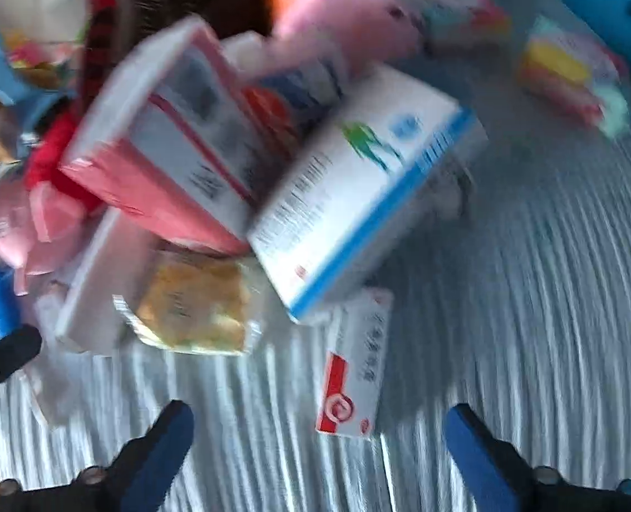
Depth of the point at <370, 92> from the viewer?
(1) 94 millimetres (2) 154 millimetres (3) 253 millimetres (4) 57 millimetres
2
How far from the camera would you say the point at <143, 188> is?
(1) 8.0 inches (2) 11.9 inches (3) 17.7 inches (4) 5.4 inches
4
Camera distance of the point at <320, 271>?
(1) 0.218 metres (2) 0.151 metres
2
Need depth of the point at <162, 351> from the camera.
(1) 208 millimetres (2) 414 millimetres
1
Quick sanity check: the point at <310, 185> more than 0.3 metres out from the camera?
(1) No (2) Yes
1
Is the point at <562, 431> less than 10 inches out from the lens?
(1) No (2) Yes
2
